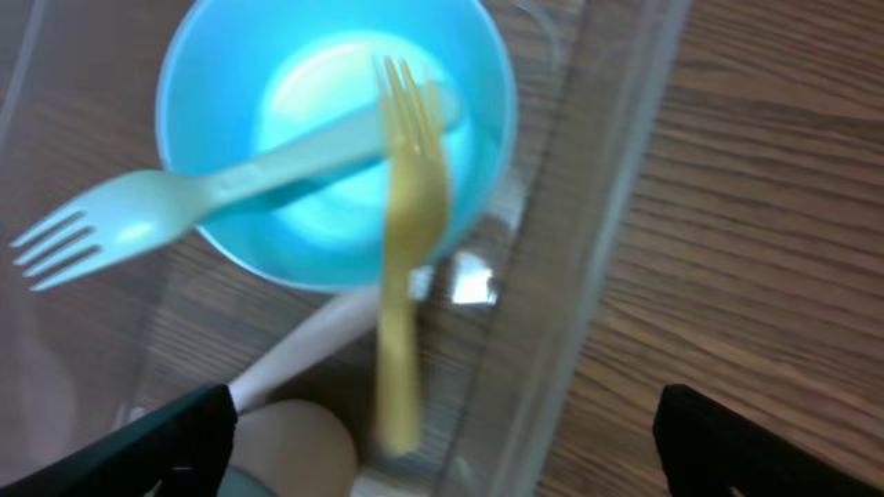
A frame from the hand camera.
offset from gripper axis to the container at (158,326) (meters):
left by 0.141 and down by 0.057
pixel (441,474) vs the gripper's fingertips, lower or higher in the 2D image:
lower
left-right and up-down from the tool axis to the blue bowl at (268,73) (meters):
left by 0.069 and up by 0.060
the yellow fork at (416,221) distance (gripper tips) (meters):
0.070
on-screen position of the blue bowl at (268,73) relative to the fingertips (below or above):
above
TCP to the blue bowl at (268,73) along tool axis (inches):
4.7
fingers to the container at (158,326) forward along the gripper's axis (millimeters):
113
